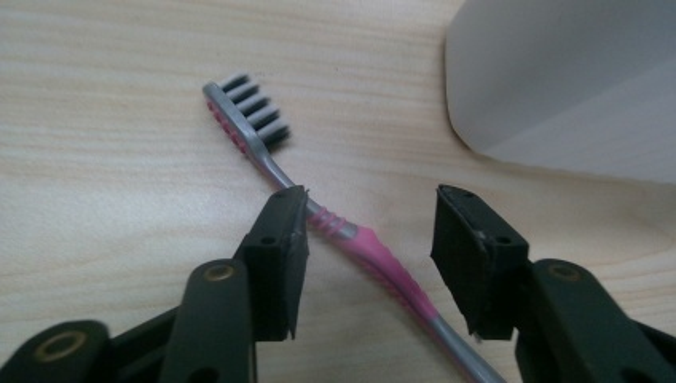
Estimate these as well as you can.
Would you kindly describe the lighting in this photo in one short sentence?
The lighting is rather dim and soft, with a slightly dull look overall.
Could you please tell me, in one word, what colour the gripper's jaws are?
Black
How much distance lies between the pink toothbrush at (335, 232) and pixel (601, 134), point to point? Use a full sentence.
As the crow flies, the pink toothbrush at (335, 232) to pixel (601, 134) is 9.0 cm.
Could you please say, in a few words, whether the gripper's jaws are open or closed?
Open, with a gap between them
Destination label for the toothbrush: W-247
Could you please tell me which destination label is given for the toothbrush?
The toothbrush should go to the place labelled W-247.
